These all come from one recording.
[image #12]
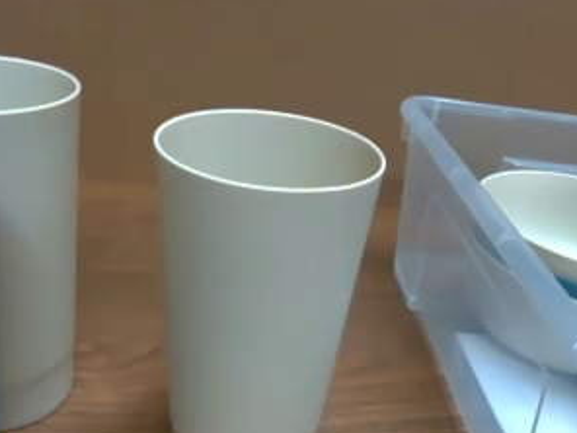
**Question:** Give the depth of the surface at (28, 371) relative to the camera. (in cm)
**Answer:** Approx. 31.3 centimetres.

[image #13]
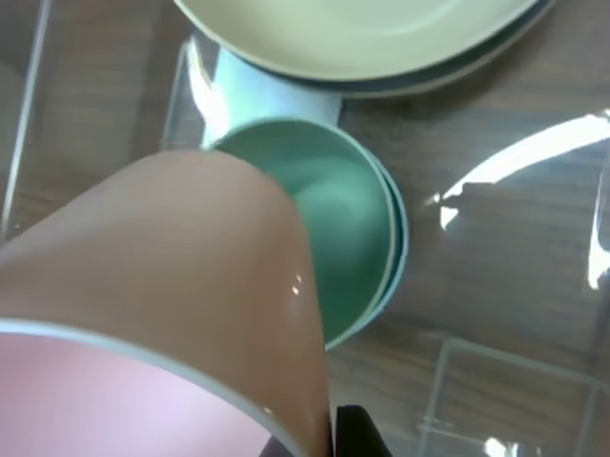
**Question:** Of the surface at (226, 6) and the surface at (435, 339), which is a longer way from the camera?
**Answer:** The surface at (435, 339).

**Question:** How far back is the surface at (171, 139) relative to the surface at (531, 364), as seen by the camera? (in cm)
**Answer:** Approx. 5.3 centimetres.

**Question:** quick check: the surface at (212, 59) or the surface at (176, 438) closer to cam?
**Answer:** The surface at (176, 438).

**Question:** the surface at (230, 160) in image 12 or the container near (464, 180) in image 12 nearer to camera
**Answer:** The surface at (230, 160) in image 12.

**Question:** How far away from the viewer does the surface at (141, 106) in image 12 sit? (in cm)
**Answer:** Approx. 58.9 centimetres.

